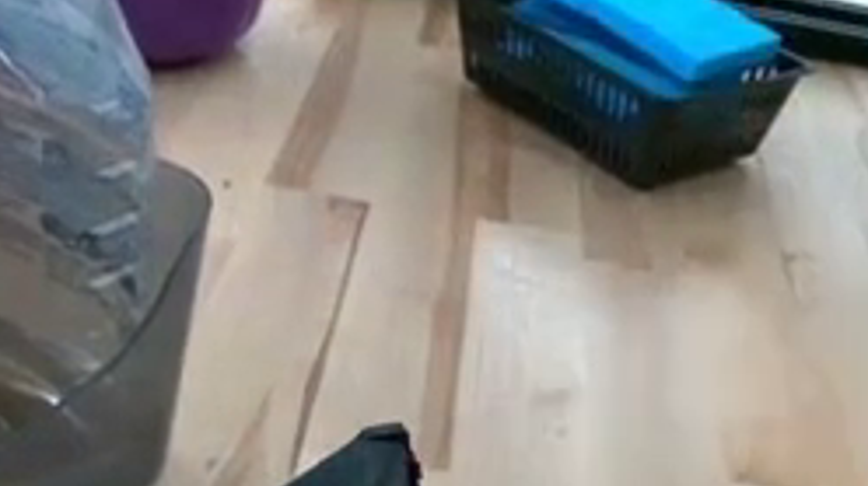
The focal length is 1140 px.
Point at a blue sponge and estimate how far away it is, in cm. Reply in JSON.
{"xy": [701, 40], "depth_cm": 51.6}
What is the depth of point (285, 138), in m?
0.501
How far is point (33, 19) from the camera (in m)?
0.241
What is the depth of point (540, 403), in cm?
37.3
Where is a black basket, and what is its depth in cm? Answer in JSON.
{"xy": [656, 138], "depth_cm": 50.1}
